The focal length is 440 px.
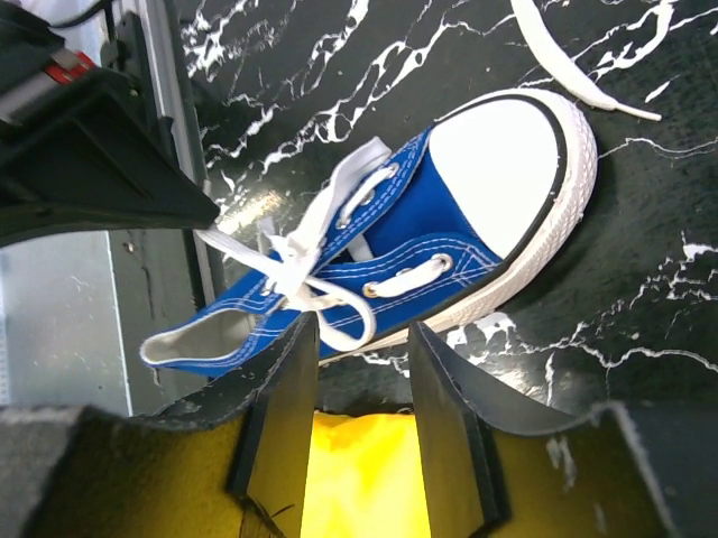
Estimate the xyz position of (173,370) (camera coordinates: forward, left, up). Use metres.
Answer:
(0.375, 0.163, -0.083)

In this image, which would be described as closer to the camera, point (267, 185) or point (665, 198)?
point (665, 198)

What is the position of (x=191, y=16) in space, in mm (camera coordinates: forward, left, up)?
(383, 152, 227)

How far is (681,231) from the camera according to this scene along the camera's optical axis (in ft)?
0.57

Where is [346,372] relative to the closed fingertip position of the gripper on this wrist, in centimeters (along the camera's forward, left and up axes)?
(12.1, 0.9, -4.1)

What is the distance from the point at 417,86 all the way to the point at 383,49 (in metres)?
0.04

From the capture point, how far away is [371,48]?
26.7cm

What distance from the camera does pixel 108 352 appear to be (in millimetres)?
444

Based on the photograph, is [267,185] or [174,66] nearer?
[267,185]

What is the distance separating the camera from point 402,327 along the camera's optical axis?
0.22m

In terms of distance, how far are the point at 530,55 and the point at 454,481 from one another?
206 mm

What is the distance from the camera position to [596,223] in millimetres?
192

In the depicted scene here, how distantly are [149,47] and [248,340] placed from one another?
1.121 feet

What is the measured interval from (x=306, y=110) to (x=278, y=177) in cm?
5.0

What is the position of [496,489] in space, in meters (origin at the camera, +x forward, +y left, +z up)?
(0.056, -0.017, -0.028)

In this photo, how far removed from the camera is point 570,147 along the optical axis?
16.6 cm

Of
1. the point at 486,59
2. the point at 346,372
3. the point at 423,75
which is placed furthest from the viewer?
the point at 346,372

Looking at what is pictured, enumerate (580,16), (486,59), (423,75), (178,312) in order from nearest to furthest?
(580,16) < (486,59) < (423,75) < (178,312)

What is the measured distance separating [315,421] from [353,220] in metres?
0.11

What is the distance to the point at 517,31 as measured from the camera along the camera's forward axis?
215mm

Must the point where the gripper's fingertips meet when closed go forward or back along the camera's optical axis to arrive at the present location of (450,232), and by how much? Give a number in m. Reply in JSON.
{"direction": "forward", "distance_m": 0.035}

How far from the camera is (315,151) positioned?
11.45 inches

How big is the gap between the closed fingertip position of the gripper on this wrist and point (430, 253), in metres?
0.06

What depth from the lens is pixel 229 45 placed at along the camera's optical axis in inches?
13.79

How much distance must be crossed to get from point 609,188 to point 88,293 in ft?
1.64

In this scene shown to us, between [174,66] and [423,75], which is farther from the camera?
[174,66]

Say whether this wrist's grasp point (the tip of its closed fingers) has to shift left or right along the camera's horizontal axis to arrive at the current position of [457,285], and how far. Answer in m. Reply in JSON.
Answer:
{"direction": "right", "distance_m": 0.044}
